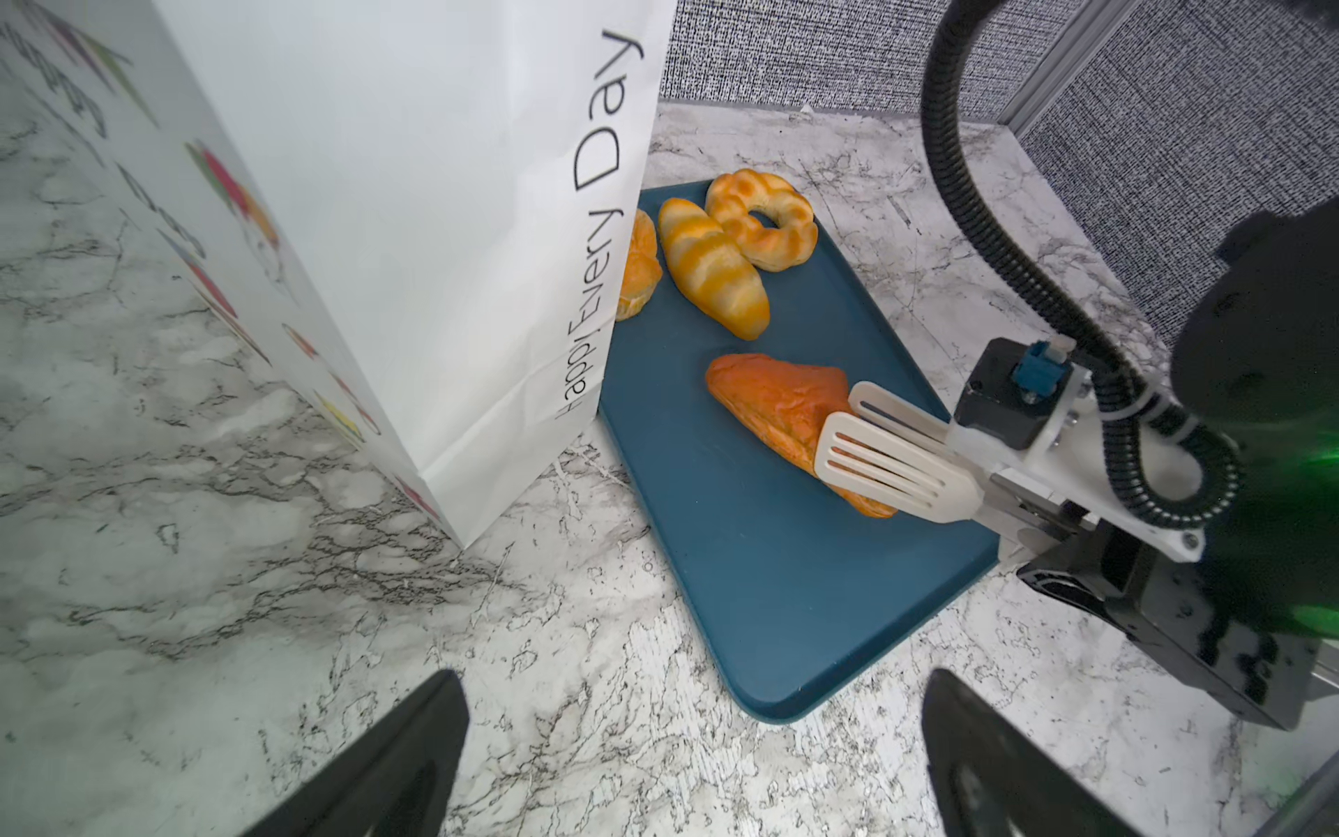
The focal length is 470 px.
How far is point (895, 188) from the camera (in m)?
0.527
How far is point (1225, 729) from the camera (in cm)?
35.4
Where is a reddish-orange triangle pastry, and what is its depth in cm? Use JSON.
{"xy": [775, 405], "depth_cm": 30.7}
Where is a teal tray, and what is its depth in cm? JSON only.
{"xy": [761, 579], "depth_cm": 30.1}
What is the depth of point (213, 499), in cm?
24.6
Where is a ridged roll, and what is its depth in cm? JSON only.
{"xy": [713, 267], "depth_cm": 34.9}
